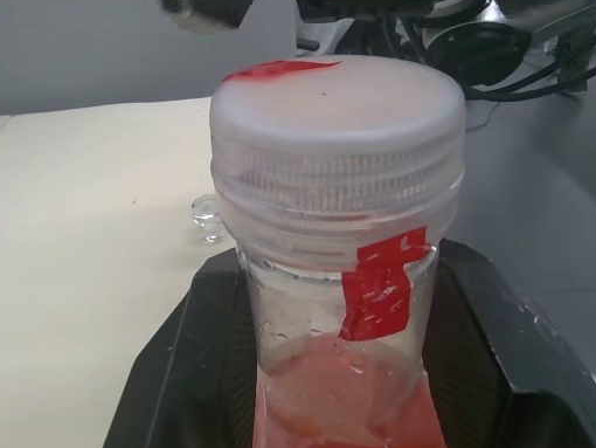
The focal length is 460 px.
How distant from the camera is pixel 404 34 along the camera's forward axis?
26.7cm

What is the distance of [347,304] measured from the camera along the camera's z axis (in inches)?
2.64

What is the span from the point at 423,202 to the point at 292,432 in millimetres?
52

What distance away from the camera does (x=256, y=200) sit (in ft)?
0.203

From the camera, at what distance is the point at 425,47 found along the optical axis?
0.883 feet

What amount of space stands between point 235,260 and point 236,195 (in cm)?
1.8

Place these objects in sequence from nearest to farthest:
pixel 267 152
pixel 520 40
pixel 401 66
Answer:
1. pixel 267 152
2. pixel 401 66
3. pixel 520 40

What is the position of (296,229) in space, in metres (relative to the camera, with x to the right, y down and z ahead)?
(0.000, 0.001, 0.061)

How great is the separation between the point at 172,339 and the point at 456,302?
1.60 inches

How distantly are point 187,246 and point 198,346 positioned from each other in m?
0.296

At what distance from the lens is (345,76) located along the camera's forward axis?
0.074m

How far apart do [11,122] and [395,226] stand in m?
0.637

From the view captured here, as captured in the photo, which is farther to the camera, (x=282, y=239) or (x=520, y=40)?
(x=520, y=40)

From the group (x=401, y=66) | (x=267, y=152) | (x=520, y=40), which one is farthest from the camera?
(x=520, y=40)

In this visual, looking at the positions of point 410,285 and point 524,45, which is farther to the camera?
point 524,45

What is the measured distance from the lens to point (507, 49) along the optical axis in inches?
10.48

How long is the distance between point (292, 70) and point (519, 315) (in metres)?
0.051

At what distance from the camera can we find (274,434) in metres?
0.090

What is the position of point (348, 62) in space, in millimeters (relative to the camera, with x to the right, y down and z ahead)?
(9, -29, 81)

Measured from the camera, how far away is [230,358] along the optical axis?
62mm

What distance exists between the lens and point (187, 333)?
2.51 inches

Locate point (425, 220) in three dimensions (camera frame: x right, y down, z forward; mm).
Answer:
(17, -1, 63)
